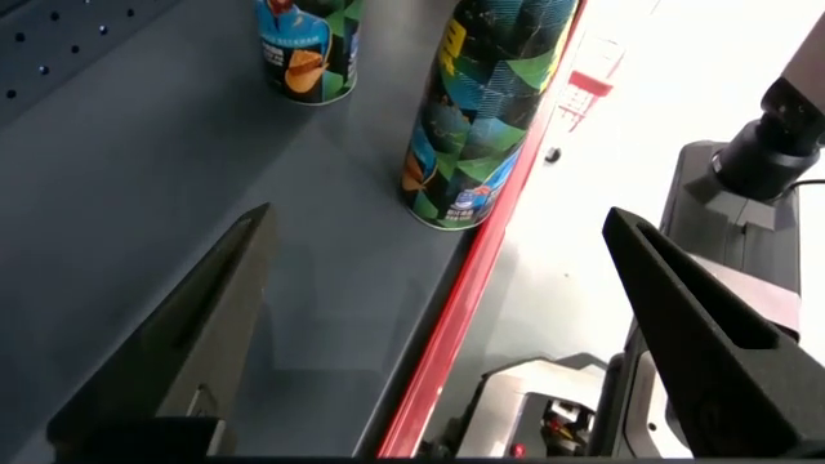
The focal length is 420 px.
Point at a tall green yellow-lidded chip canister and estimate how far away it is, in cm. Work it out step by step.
Pixel: (484, 116)
Endpoints: (425, 87), (532, 122)
Size in the image = sqrt((532 - 425)^2 + (122 - 87)^2) = 113 px
Actual size: about 5.8 cm
Depth = focal length * actual size / size in the image = 420 * 5.8 / 113 = 21.6 cm
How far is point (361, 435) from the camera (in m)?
0.203
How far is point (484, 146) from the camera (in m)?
0.219
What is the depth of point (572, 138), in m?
1.687
